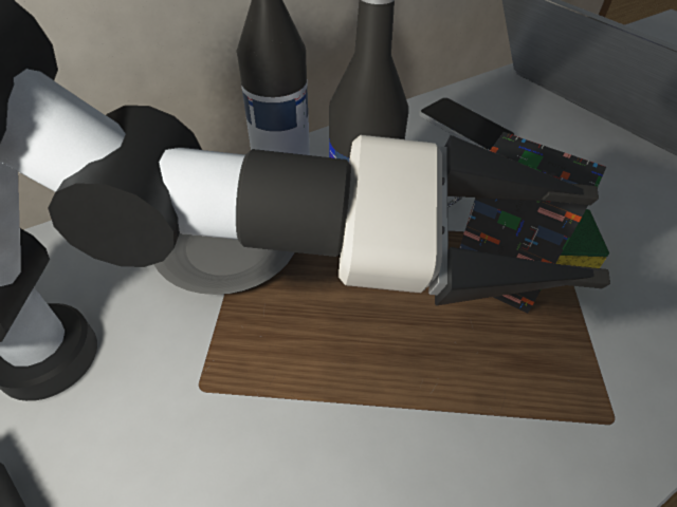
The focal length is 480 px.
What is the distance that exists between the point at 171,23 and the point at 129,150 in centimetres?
51.6

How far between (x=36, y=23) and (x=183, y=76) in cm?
52.2

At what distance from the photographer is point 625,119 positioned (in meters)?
0.74

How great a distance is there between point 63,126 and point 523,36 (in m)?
0.73

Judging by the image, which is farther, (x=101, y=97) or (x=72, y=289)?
(x=101, y=97)

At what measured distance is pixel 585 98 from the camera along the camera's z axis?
777 mm

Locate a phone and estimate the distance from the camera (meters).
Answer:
[463, 123], 0.752 meters

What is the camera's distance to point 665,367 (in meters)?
0.48

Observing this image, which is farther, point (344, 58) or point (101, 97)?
point (344, 58)

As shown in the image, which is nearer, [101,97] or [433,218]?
[433,218]

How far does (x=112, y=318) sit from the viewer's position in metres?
0.51

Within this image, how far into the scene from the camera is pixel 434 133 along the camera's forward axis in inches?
29.38

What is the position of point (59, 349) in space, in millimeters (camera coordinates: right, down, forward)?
(-261, 90, 447)

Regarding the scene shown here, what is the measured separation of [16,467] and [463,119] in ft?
2.33

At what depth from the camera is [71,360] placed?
0.44m

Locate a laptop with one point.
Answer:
(598, 66)

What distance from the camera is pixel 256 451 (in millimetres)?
423

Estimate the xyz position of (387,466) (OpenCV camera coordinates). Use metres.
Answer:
(0.043, 0.186, 0.416)

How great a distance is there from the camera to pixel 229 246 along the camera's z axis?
1.893ft
